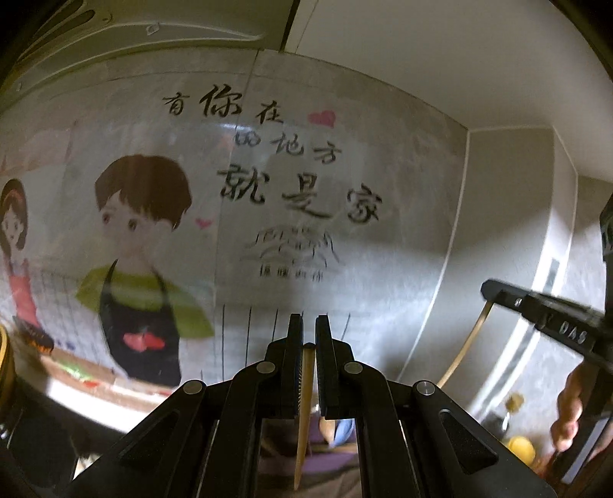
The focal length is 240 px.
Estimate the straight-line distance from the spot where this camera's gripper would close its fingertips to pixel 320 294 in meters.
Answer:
0.232

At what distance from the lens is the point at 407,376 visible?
1.493 feet

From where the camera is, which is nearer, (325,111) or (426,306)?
(325,111)

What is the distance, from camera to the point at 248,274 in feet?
1.065

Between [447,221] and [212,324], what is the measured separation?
443mm

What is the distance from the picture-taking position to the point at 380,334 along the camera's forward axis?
0.417 m

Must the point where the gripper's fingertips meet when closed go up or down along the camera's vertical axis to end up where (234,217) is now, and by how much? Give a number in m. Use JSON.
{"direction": "up", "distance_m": 0.089}

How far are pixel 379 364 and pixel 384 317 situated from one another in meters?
0.124

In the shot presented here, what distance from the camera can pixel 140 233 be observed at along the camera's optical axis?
0.885 ft

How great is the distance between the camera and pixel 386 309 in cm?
40.1

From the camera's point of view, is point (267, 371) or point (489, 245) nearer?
point (267, 371)

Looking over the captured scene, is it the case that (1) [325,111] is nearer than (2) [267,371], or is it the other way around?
(2) [267,371]

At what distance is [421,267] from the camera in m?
0.392

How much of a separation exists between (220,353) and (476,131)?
61.8 centimetres

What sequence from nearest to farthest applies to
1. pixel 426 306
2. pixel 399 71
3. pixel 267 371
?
pixel 267 371
pixel 399 71
pixel 426 306

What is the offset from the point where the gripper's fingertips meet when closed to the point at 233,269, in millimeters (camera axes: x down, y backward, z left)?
(-20, -187, 102)

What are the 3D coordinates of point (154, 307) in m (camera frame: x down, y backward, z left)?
(0.076, -0.305, 0.238)

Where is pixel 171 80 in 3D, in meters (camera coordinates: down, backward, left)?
(-0.247, -0.214, 0.188)

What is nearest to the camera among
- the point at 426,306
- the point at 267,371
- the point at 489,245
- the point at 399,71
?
the point at 267,371

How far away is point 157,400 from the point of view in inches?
13.81

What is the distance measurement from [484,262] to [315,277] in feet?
0.942

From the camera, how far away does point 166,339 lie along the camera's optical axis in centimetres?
32.5

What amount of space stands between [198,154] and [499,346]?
1.683ft

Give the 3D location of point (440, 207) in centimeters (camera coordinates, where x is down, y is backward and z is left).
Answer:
(-9.1, -36.5, -23.7)

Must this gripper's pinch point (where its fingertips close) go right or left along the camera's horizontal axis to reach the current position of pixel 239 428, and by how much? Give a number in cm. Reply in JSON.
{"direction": "left", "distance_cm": 1.8}

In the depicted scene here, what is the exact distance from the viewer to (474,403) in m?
0.275

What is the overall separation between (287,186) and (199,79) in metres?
0.204
